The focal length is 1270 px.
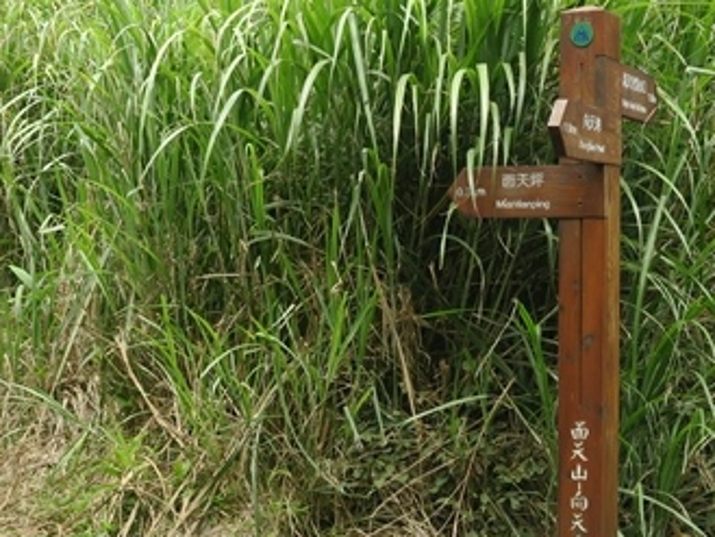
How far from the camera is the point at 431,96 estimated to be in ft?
14.5

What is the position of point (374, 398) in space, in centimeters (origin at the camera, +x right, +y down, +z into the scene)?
(6, 44, 436)

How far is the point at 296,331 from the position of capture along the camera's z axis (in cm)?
462

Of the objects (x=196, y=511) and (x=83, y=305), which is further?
(x=83, y=305)

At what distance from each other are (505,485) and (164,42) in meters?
2.36

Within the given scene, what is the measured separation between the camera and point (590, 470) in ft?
12.3

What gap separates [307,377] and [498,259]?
785 mm

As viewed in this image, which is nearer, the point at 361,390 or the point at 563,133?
the point at 563,133

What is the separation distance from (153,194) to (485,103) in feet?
5.27

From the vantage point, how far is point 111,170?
5.47 meters

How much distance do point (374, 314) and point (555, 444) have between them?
2.57ft

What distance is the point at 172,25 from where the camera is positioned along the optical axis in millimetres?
5525

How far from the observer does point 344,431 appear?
4.40m

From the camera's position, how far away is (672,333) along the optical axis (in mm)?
4086

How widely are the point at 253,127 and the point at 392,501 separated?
1.50 metres

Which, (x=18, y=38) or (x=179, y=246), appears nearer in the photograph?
(x=179, y=246)

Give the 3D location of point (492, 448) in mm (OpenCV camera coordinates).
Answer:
(462, 621, 4344)

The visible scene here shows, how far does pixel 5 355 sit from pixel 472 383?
7.77ft

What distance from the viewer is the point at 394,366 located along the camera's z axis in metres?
4.48

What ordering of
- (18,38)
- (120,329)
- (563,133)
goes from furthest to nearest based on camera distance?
(18,38) → (120,329) → (563,133)

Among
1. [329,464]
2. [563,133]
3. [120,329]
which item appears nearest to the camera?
[563,133]

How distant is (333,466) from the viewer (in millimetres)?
4363

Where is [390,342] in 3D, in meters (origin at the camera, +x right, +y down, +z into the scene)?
(0.12, 0.26, 4.46)
